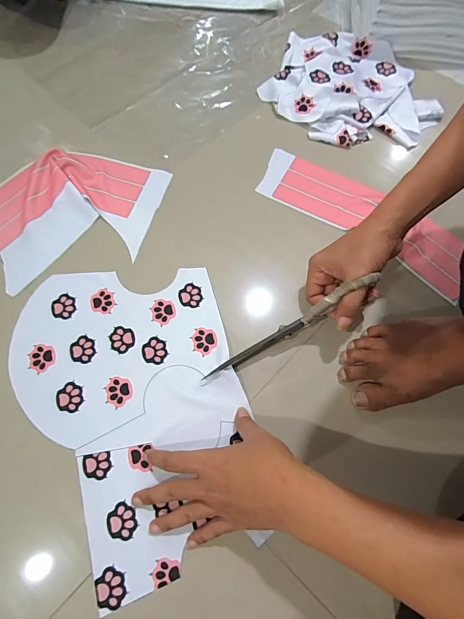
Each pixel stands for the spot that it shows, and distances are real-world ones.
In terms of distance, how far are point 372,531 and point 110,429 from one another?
29.6 centimetres

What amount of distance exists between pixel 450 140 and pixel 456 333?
0.210 metres

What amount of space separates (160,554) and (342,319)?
0.330 metres

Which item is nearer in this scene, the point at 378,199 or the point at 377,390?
the point at 377,390

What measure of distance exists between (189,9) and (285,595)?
0.999 m

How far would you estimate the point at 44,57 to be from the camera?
0.642 metres

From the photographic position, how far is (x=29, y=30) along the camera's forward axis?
659mm

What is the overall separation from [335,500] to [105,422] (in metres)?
0.275

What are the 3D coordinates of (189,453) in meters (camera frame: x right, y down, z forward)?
(-0.045, 0.151, 0.336)

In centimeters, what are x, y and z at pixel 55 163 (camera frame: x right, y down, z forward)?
(-27.9, -22.8, 53.9)

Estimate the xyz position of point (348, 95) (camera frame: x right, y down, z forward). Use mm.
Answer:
(199, -364, 602)

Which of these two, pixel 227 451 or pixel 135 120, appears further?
pixel 135 120

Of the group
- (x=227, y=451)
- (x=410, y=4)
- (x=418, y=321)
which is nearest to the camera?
(x=227, y=451)

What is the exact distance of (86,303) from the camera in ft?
1.501

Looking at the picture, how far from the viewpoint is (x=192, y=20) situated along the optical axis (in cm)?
71.5

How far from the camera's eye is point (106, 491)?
36.2 cm

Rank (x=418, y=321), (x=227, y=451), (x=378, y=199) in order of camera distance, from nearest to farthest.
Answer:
(x=227, y=451)
(x=418, y=321)
(x=378, y=199)

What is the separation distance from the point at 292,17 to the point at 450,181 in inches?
23.03

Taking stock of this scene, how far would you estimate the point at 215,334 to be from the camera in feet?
1.458

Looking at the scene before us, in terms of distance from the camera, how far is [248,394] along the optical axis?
415mm

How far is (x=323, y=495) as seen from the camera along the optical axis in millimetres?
250

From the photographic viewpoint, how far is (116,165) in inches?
21.86
